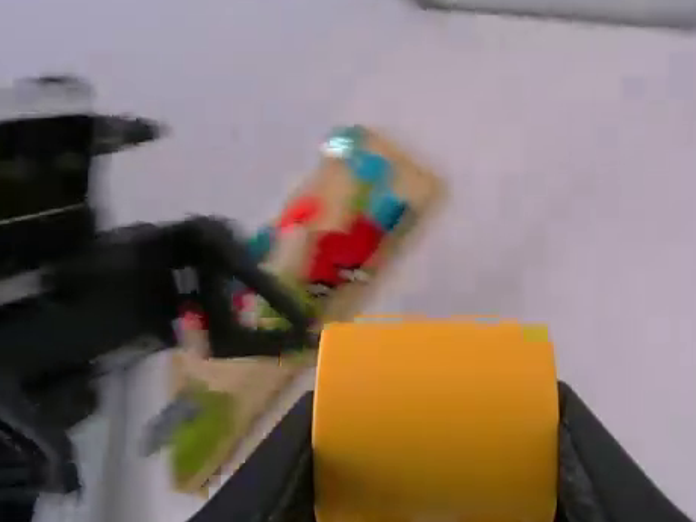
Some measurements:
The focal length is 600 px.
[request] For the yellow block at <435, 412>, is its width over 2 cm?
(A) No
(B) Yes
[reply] B
